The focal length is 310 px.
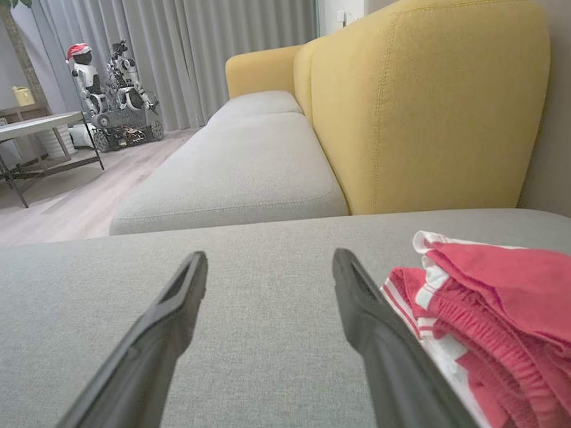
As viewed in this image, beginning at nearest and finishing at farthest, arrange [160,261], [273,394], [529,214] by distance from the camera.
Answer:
1. [273,394]
2. [160,261]
3. [529,214]

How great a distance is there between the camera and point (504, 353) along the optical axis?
0.170 m

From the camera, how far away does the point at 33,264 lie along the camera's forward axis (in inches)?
18.07

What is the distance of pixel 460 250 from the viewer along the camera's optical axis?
0.224m

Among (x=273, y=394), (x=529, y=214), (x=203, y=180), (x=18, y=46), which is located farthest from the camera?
(x=18, y=46)

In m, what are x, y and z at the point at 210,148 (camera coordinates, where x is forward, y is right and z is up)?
(1.020, -0.246, 0.215)

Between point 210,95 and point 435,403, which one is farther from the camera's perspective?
point 210,95

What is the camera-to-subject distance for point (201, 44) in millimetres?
3461

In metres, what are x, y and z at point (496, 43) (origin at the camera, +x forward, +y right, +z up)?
(0.503, 0.323, 0.261)

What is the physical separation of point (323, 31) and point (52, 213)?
2626mm

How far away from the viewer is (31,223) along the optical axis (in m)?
1.607

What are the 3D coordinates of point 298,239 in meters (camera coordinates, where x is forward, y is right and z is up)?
(0.435, 0.018, -0.036)

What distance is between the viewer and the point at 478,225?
17.55 inches

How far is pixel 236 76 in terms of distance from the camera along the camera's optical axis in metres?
2.838

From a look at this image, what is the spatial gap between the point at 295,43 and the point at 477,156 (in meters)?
3.404

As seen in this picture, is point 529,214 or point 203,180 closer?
point 529,214

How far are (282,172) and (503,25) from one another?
0.473m

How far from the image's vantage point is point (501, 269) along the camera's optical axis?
20.7 cm

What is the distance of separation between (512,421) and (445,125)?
476 millimetres

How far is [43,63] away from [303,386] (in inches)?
174.29

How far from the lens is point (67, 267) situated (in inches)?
16.90

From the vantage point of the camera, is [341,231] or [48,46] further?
[48,46]

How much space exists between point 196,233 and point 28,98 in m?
3.197
